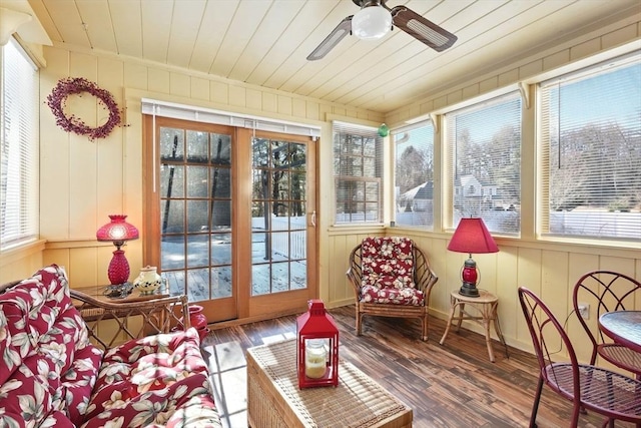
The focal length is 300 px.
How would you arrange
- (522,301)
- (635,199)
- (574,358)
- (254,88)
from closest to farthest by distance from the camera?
(574,358)
(522,301)
(635,199)
(254,88)

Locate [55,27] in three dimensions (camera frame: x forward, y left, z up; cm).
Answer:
(218, 190, 133)

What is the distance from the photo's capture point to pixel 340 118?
3.75 m

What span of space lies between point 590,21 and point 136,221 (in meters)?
3.79

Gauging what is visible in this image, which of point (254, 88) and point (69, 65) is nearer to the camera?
point (69, 65)

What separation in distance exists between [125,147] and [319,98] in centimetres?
210

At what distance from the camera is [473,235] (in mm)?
2604

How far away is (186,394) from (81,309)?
1.13 meters

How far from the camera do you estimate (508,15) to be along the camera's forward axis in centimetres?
203

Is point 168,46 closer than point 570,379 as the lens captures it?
No

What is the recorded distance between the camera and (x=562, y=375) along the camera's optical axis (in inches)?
60.4

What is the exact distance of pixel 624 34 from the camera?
2.01 meters

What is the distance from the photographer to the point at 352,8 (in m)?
1.96

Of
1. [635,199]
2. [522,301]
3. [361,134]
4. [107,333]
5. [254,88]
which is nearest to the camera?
[522,301]

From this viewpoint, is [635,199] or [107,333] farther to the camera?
[107,333]

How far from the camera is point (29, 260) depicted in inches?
82.6

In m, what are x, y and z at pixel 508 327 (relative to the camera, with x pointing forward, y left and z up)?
(2.75, -1.70, -1.02)

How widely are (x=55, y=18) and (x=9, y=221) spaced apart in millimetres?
1395

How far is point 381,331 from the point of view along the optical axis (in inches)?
120

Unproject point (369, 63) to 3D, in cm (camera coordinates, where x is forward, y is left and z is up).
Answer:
(273, -44, 135)

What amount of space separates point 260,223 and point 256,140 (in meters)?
0.89

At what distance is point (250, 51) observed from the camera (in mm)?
2518

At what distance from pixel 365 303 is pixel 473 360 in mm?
984
